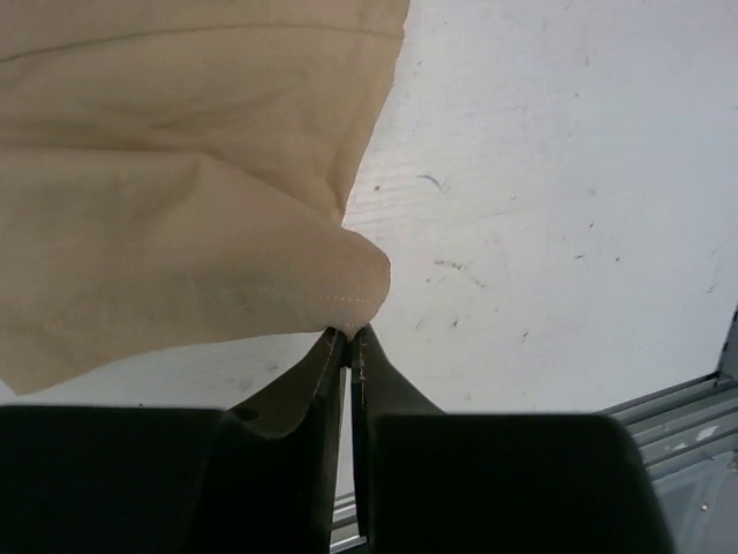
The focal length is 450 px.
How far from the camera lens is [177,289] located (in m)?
0.182

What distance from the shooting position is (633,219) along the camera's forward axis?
10.16 inches

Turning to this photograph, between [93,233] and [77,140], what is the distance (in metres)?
0.033

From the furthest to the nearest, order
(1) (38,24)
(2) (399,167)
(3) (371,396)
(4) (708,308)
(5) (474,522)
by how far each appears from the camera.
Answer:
(4) (708,308), (2) (399,167), (1) (38,24), (3) (371,396), (5) (474,522)

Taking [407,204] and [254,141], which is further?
[407,204]

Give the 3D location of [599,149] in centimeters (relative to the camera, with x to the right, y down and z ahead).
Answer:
(11.8, -6.9, 23.1)

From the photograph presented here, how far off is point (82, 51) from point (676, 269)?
0.331 metres

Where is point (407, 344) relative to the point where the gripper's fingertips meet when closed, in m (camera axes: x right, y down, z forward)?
(0.027, 0.016, 0.095)

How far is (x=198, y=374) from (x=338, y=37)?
0.159 meters

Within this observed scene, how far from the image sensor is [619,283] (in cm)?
27.7

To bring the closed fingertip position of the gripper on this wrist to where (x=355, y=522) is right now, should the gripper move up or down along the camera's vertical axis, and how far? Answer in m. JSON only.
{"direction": "down", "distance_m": 0.020}

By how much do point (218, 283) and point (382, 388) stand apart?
112 millimetres

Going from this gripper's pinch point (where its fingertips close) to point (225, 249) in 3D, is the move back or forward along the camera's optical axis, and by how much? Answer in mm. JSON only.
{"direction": "forward", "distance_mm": 26}

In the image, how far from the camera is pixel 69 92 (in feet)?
0.498

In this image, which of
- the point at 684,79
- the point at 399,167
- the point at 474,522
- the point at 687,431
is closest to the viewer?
the point at 474,522

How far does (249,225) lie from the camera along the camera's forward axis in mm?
176

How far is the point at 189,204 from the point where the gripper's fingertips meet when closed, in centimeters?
8.0

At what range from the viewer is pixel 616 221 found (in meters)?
0.254

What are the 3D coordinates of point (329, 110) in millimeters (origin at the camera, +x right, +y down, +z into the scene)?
(-16, -69, 180)

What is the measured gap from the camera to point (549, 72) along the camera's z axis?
0.204 m

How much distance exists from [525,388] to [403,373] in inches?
3.59

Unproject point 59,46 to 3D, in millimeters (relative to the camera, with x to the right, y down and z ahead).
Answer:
(-102, -78, 147)

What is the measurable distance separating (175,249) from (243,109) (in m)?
0.060

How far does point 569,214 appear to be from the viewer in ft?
0.794

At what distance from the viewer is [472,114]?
20.2cm

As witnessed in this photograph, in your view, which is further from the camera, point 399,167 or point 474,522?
point 399,167

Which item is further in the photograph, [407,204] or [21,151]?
[407,204]
